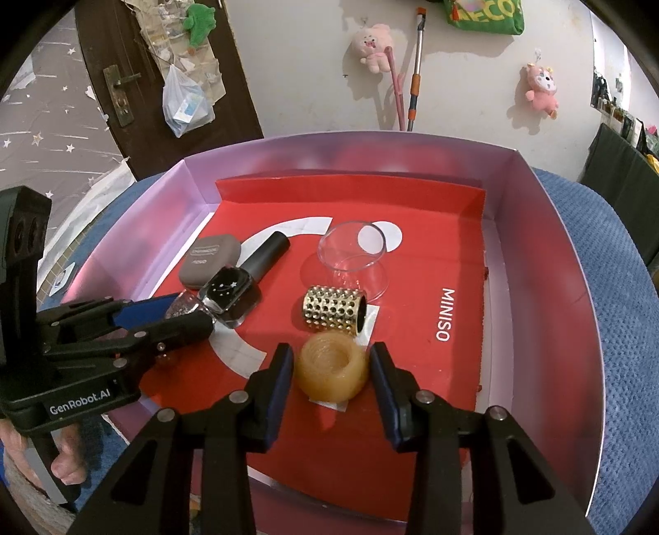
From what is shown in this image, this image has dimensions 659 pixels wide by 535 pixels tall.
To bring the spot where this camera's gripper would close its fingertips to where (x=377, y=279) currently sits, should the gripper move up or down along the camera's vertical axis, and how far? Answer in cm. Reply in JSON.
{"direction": "up", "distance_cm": 4.1}

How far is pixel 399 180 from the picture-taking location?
0.175m

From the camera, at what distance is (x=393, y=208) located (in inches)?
7.57

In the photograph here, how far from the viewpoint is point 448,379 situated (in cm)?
11.3

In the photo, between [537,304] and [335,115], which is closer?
[537,304]

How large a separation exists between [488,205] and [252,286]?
0.186m

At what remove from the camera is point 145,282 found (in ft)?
0.674

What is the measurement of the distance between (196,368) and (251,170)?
178 mm

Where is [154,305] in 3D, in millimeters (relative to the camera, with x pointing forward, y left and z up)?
(149, 126, -14)

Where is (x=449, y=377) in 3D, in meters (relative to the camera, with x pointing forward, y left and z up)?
(0.113, -0.061, -0.047)

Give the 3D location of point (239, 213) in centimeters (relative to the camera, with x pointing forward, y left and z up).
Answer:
(23.5, 9.1, 7.2)

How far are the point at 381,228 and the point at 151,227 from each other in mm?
222

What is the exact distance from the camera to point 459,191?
0.161 meters

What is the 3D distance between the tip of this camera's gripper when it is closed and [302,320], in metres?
0.034

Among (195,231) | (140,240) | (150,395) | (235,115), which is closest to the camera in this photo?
(150,395)

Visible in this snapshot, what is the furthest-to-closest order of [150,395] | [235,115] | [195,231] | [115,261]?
[235,115] > [195,231] > [115,261] > [150,395]

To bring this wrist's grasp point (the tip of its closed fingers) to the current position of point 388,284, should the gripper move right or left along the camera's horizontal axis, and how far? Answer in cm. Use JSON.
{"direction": "right", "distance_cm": 3.6}

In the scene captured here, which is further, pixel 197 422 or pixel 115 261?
pixel 115 261

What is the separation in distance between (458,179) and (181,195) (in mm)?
270

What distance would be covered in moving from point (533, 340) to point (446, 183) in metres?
0.124

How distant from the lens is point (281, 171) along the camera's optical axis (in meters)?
0.206

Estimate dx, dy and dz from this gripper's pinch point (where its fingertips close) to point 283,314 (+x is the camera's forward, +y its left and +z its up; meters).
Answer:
(0.029, 0.031, 0.018)

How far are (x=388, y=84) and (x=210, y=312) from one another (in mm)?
1207

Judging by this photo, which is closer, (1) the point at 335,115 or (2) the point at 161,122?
(2) the point at 161,122

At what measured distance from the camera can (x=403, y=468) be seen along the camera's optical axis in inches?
3.58

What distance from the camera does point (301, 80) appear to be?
929 millimetres

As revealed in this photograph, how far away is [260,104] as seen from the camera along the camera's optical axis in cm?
108.9
